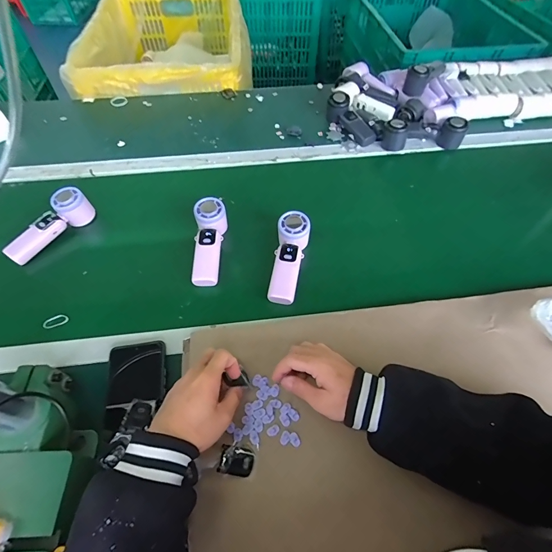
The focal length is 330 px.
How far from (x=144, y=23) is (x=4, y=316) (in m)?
1.277

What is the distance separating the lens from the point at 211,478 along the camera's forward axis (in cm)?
38.0

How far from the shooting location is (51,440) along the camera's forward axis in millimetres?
371

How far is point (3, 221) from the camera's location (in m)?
0.655

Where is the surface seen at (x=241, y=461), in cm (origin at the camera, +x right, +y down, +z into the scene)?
(-4.2, 22.4, 39.2)

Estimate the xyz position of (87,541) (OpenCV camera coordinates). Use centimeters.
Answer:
(-15.2, 21.4, 26.2)

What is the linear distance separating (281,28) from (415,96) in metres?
0.841

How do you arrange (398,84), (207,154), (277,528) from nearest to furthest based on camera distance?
(277,528) → (207,154) → (398,84)

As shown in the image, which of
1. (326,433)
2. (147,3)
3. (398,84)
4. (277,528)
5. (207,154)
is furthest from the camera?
(147,3)

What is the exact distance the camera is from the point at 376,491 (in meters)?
0.373

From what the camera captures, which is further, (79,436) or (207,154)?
(207,154)

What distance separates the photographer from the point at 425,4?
4.385ft

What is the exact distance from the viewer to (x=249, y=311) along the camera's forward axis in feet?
1.783

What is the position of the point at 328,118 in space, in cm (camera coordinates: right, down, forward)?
(13.3, -39.6, 82.1)

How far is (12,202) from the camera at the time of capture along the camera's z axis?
2.223 feet

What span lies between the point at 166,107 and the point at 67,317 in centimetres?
63.0

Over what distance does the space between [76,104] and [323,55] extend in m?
1.133

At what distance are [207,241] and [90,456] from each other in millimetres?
345

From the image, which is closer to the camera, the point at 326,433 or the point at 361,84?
the point at 326,433

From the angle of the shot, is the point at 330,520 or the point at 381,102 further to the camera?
the point at 381,102

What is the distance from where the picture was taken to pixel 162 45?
4.371 feet

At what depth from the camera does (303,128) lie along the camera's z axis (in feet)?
2.659

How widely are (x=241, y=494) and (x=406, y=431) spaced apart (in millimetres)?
206
